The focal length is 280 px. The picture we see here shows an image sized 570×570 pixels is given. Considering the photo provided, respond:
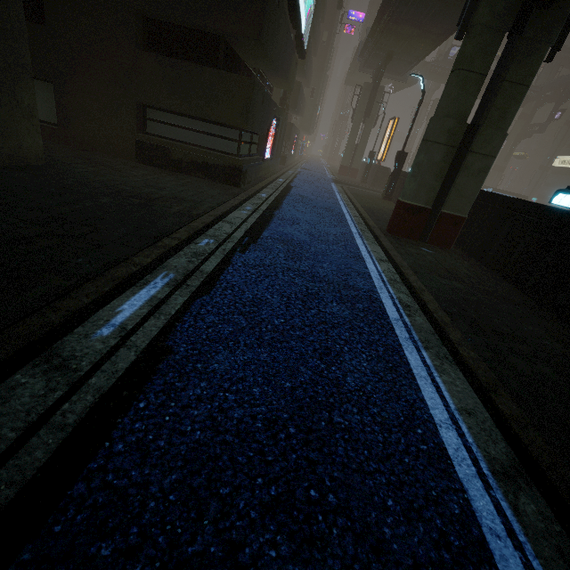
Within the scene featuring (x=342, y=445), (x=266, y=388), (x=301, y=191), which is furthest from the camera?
(x=301, y=191)

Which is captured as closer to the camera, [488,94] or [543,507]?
[543,507]

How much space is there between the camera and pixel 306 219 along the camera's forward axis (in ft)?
29.1

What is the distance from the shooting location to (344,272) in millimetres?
5535

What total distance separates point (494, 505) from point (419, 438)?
59cm

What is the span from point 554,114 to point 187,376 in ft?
228

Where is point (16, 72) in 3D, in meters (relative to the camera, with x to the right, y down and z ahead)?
(-6.01, -4.75, 6.38)

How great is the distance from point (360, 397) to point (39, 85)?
15224mm

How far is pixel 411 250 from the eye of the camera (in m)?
8.29

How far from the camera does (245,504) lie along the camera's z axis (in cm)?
171

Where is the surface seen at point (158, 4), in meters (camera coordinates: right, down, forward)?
(-3.91, -8.65, 8.77)

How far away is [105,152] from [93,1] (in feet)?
14.3

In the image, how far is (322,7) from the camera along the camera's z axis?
27.5 m

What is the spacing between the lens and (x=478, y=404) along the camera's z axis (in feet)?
9.91

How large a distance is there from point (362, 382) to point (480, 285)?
5.53m

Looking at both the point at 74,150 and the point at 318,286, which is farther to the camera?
the point at 74,150

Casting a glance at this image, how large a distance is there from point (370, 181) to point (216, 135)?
68.5 feet

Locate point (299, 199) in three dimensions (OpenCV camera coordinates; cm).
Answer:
(62, -361, 1197)

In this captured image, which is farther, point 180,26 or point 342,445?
point 180,26

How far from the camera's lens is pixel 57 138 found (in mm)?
10758

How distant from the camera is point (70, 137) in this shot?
10.7 metres

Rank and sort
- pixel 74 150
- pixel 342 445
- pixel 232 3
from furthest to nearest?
pixel 74 150 → pixel 232 3 → pixel 342 445

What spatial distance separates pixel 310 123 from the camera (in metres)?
40.5
